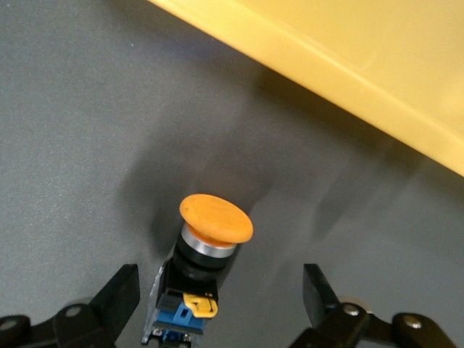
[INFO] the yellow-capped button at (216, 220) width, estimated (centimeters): 3.7
